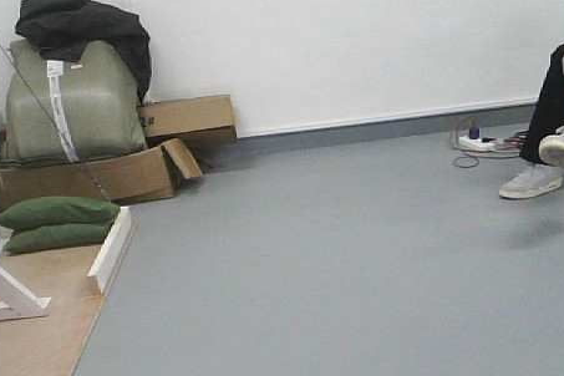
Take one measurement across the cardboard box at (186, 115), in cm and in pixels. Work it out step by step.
True size ≈ 21.7 cm
Endpoints: (185, 100), (189, 144)
Size in the image = sqrt((189 - 185)^2 + (144 - 100)^2) = 44 px
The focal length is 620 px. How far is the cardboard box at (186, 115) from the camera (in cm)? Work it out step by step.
Distance = focal length * true size / size in the image = 620 * 21.7 / 44 = 305.8 cm
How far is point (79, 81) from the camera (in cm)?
279.5
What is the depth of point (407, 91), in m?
3.289
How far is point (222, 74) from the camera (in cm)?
324.1
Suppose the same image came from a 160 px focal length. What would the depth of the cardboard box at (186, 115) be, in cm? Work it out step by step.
Distance = focal length * true size / size in the image = 160 * 21.7 / 44 = 78.9 cm
